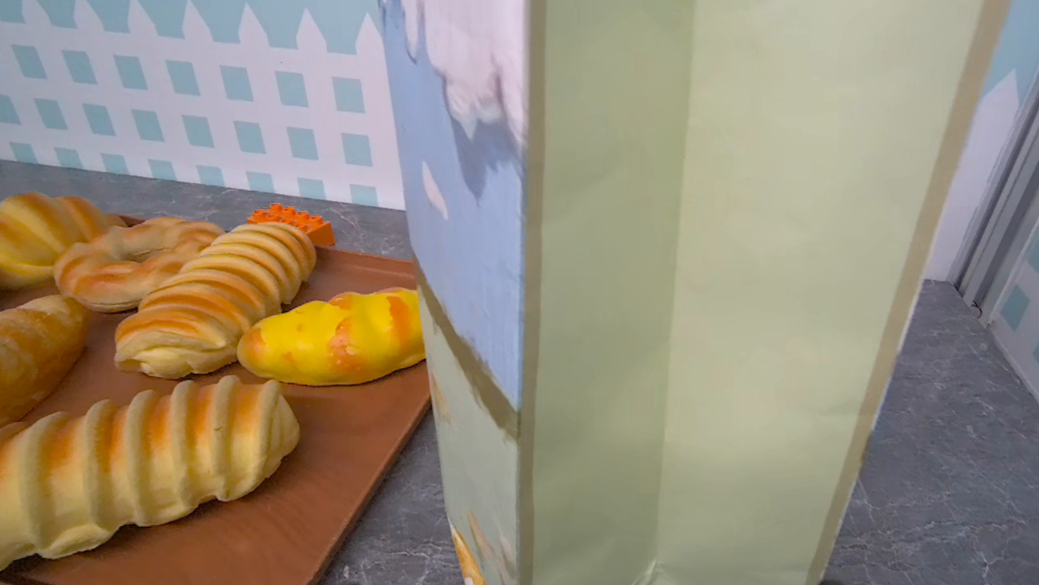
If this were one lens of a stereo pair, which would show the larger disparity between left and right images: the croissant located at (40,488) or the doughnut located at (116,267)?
the croissant
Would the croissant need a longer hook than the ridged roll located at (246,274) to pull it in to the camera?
no
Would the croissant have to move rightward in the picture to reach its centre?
yes
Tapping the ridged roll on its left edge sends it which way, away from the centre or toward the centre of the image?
toward the centre
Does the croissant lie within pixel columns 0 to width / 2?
yes
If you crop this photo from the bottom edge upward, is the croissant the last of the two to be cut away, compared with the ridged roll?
no
